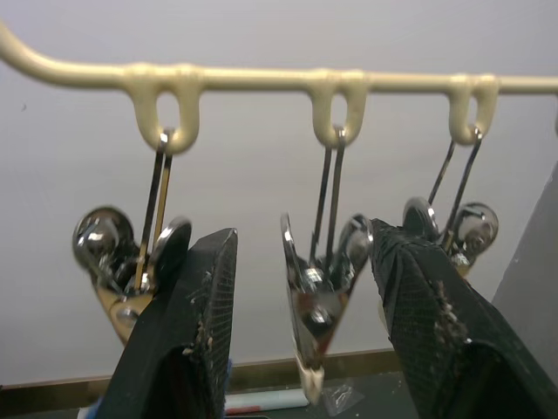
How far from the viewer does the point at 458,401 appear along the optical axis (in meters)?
0.062

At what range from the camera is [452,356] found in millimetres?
61

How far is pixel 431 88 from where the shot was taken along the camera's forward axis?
135 mm

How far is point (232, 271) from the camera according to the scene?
0.089 meters

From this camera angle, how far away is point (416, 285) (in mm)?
73

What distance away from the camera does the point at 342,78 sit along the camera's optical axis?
0.132 metres

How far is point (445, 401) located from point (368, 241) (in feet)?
0.144

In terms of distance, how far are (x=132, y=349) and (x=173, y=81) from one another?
8.6cm

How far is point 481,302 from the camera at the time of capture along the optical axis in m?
0.065

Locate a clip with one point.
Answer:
[316, 302]

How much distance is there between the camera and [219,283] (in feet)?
0.245

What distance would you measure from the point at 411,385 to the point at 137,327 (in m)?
0.058

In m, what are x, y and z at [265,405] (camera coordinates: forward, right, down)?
(0.919, -0.025, 0.544)

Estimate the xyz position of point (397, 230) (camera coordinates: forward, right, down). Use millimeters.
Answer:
(95, 34, 7)
